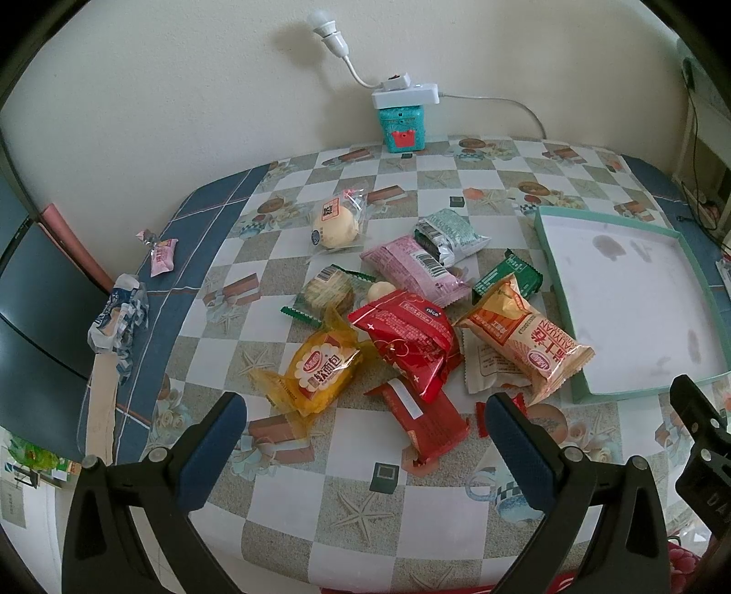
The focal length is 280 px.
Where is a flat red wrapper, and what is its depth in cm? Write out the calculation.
Position in the image: (425, 421)
Opposite edges: (401, 426), (446, 394)
Size in pixels = √((446 − 401)² + (426 − 394)²) = 55 px
Physical size ≈ 4.1 cm
Distance from the camera = focal length × physical size ÷ size in pixels = 280 × 4.1 ÷ 55 = 20.9 cm
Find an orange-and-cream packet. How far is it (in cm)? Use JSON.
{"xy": [526, 338], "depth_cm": 17.4}
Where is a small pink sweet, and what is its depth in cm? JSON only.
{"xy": [160, 254], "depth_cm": 41.4}
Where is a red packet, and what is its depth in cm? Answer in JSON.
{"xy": [407, 338], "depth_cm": 20.1}
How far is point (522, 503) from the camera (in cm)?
15.6
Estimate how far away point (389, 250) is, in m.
0.281
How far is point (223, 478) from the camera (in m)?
0.216
